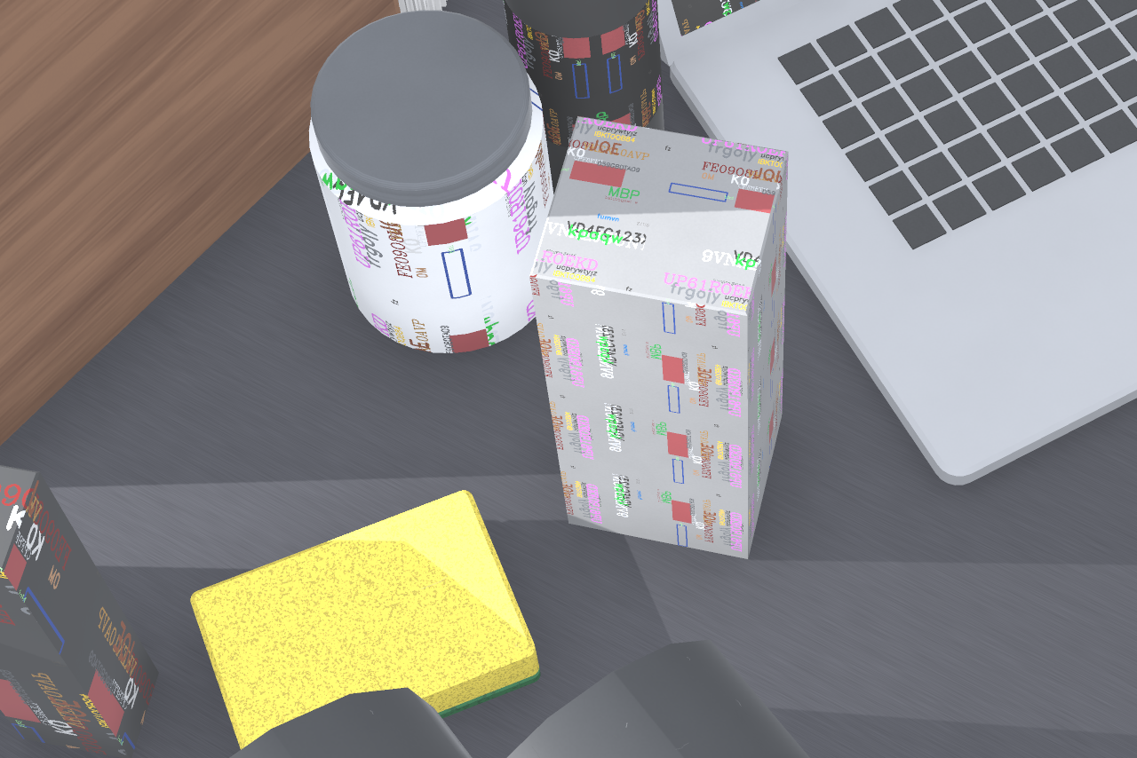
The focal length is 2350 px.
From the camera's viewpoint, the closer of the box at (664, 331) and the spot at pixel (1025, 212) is the box at (664, 331).
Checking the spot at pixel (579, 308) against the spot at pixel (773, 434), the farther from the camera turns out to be the spot at pixel (773, 434).
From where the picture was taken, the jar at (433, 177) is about 85.8 centimetres away.
